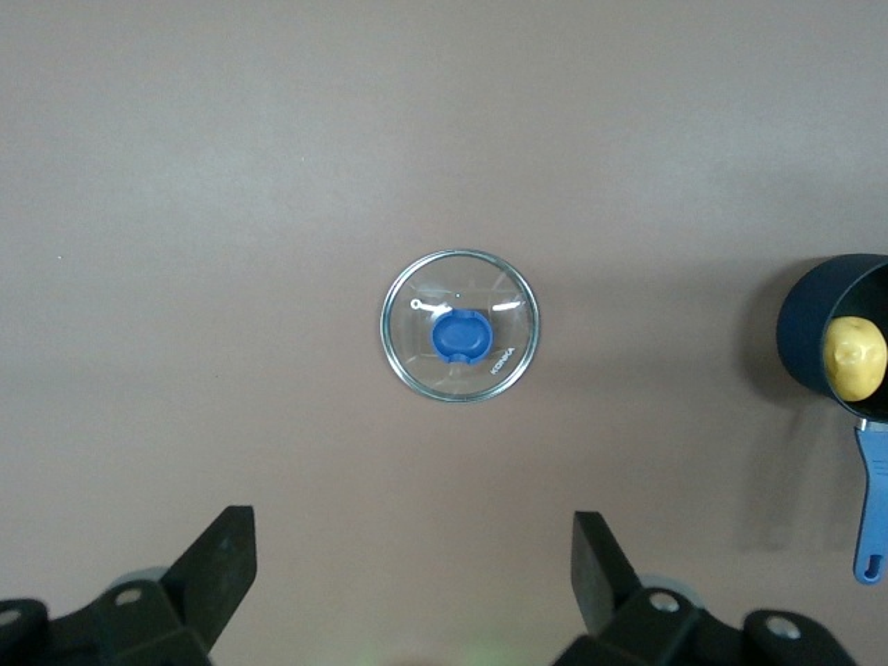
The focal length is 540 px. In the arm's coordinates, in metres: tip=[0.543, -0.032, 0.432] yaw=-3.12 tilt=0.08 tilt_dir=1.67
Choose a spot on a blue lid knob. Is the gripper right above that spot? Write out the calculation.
Blue lid knob: at (461, 332)
Spot straight below the gripper: (435, 339)
Offset right in the image ≈ 0.025 m
Offset up in the image ≈ 0.006 m
Image right, in the arm's axes = (cos(yaw), sin(yaw)) = (cos(-3.12), sin(-3.12)) = (-1.000, -0.022)
Image up, in the arm's axes = (-sin(yaw), cos(yaw)) = (0.022, -1.000)
Move = offset right · image right + offset up · image up = 0.025 · (-1.000, -0.022) + 0.006 · (0.022, -1.000) = (-0.025, -0.007) m
Target = tip + move = (0.543, -0.032) + (-0.025, -0.007) = (0.518, -0.039) m
Length of the move = √((-0.025)² + (-0.007)²) = 0.026 m
Lined up (within 0.02 m)? 0.026 ≥ 0.02, so no
